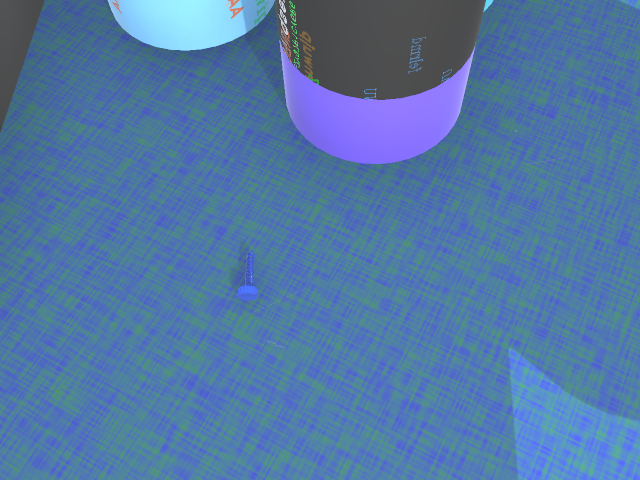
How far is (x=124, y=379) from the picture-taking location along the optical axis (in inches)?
9.65

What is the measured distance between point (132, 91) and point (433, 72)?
0.137m

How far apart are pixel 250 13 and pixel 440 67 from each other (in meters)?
0.104

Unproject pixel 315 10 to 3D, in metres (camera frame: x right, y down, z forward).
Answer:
(-0.001, -0.073, 0.223)

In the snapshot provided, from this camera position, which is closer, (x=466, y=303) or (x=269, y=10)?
(x=466, y=303)

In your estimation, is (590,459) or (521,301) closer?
(590,459)

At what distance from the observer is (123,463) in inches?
9.11

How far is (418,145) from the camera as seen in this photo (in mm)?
280

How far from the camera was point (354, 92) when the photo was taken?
9.78 inches

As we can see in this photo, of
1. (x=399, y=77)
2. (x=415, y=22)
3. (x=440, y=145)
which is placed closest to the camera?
(x=415, y=22)

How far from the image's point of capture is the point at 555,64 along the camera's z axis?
1.009 ft

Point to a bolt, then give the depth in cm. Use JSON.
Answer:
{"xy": [248, 288], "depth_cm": 25.2}

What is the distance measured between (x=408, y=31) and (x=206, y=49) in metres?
0.126

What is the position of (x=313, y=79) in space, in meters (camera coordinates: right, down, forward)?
(-0.002, -0.058, 0.253)

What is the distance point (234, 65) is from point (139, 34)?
0.043m

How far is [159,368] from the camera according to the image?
0.247m

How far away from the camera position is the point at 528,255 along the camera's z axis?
264 millimetres

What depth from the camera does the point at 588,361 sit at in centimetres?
24.3
